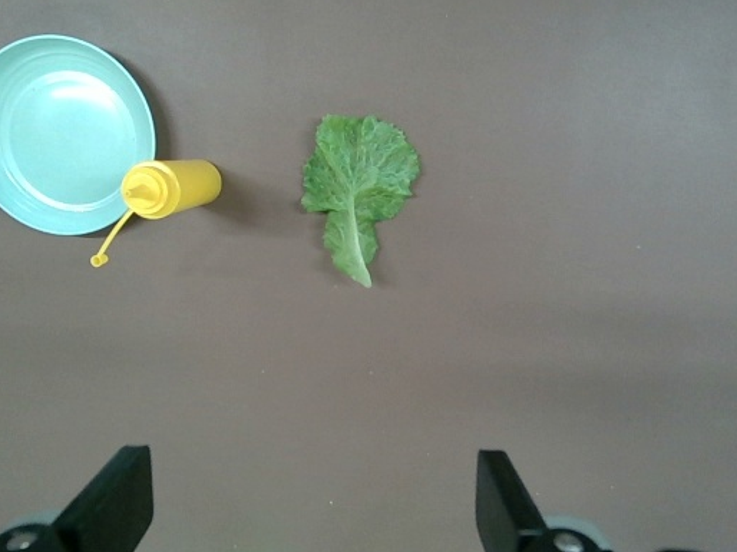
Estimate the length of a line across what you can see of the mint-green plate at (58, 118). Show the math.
Real span ≈ 19.7 cm
Edge pixels: (13, 216), (99, 49)
Apparent span = √((99 - 13)² + (216 - 49)²) = 188 px
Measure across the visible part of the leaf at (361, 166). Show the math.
Real span ≈ 14.1 cm
Edge pixels: (325, 247), (382, 121)
Apparent span = √((382 - 325)² + (247 - 121)²) = 138 px
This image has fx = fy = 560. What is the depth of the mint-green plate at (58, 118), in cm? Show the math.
Depth = focal length × real span / apparent span = 560 × 19.7 / 188 = 58.7 cm
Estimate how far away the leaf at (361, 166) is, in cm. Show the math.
Depth = focal length × real span / apparent span = 560 × 14.1 / 138 = 57.2 cm
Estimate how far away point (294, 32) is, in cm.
55.4
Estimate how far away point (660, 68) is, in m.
0.546
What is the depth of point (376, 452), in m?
0.639
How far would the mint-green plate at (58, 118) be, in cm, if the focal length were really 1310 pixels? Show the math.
Depth = focal length × real span / apparent span = 1310 × 19.7 / 188 = 137.3 cm
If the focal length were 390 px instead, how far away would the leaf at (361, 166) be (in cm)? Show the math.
Depth = focal length × real span / apparent span = 390 × 14.1 / 138 = 39.8 cm
